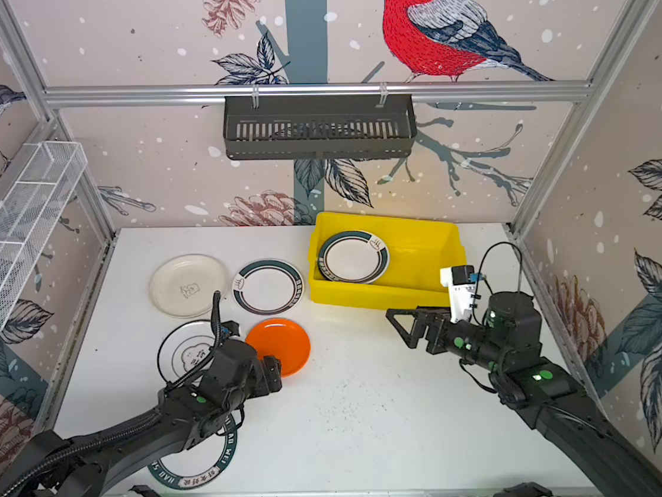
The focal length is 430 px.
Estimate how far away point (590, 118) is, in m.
0.993
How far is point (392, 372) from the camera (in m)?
0.958
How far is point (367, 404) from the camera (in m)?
0.910
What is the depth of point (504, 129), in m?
1.062
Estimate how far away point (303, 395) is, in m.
0.928
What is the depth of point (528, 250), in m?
1.261
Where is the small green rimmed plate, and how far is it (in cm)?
(265, 287), 111.0 cm
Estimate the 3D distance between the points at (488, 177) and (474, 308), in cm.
63.1
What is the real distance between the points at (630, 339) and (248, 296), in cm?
82.1
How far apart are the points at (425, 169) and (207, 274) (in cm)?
64.7
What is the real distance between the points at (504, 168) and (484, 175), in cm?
5.1
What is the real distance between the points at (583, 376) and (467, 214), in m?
0.509
